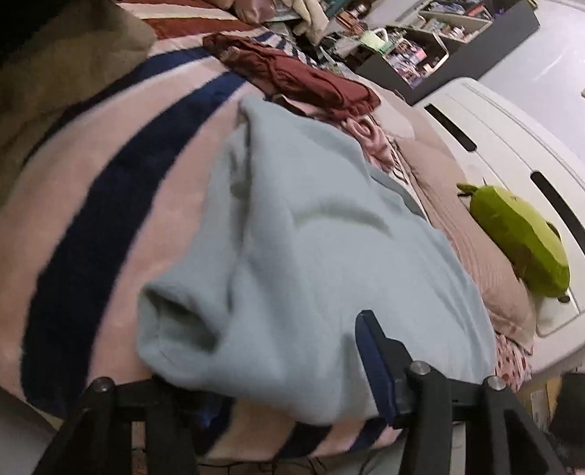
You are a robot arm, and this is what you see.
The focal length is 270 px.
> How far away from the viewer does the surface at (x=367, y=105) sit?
The camera is 38.5 cm from the surface at (x=367, y=105).
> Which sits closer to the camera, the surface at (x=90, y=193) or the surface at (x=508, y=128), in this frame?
That's the surface at (x=90, y=193).
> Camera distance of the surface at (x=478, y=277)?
It's 39.7 cm away.
